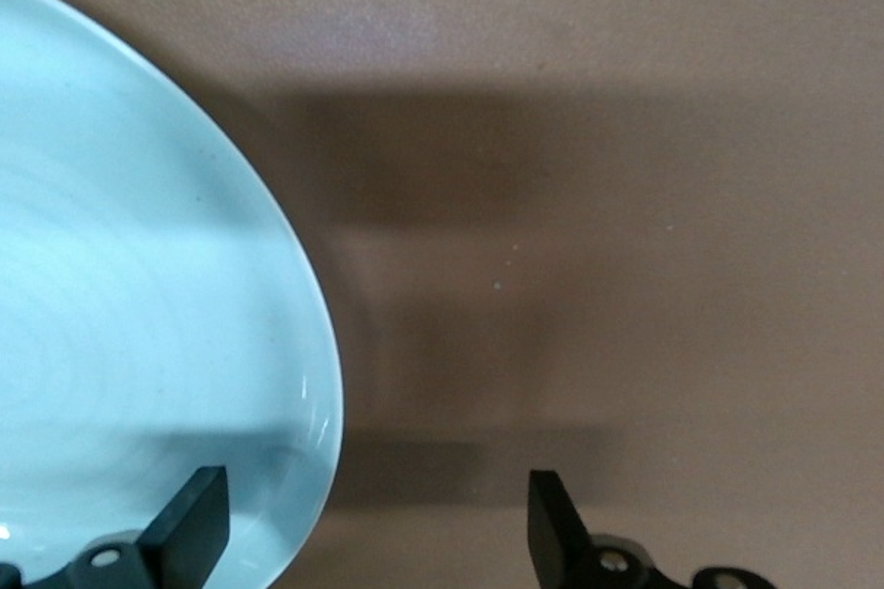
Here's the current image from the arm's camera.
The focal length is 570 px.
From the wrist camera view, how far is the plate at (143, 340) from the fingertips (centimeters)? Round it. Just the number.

8

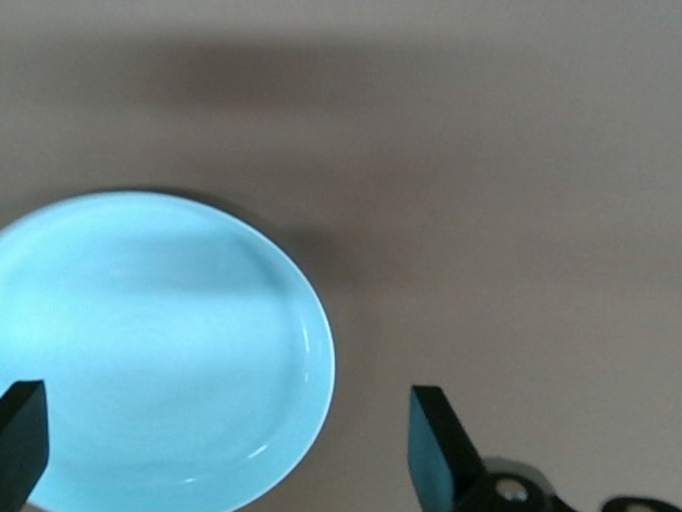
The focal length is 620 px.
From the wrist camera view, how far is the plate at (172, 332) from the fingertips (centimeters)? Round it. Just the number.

15

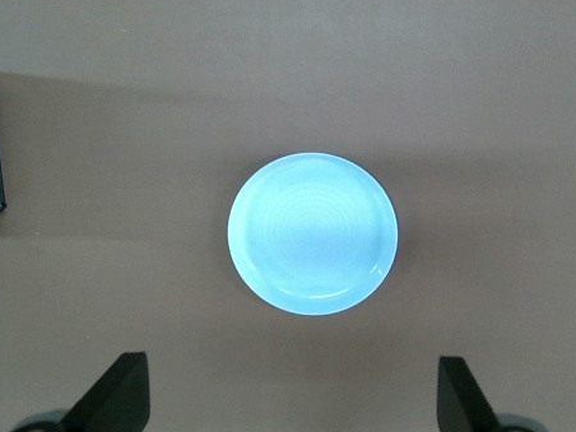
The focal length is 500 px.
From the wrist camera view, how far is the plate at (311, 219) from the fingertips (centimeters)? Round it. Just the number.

39

